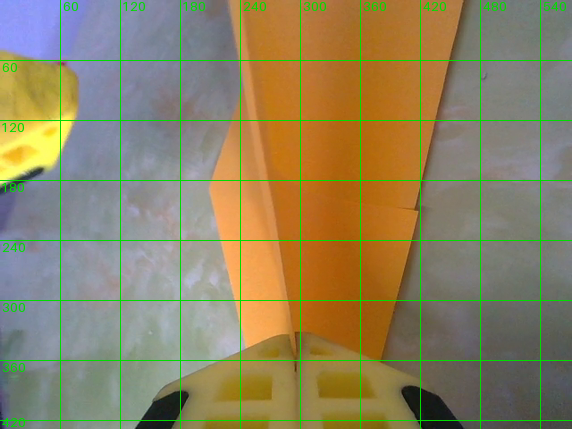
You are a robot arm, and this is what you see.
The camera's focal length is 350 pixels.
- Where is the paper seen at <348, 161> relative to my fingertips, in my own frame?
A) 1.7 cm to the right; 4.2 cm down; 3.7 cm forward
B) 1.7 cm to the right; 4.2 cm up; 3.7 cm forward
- B) 1.7 cm to the right; 4.2 cm up; 3.7 cm forward
